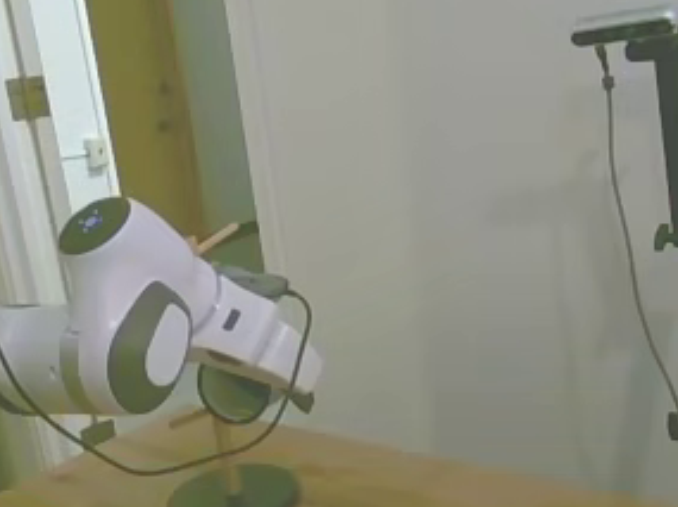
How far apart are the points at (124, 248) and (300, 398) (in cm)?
29.6
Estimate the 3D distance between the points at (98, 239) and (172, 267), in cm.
7.1
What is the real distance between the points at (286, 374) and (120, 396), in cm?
17.5
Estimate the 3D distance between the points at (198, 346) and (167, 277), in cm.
8.4
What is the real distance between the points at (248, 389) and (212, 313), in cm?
20.4
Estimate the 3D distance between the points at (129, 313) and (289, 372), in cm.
17.7
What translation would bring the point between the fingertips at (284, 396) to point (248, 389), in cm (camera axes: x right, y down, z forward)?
-3.9, -0.8, 0.0
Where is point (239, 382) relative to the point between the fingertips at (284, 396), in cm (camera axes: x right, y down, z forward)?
-4.8, -1.7, -1.6
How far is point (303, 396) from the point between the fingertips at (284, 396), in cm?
5.7
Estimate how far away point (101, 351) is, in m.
0.737
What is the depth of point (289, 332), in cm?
86.4
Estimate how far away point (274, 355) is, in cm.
85.4
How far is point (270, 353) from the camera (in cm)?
85.4
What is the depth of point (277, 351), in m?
0.856
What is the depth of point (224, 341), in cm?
84.1
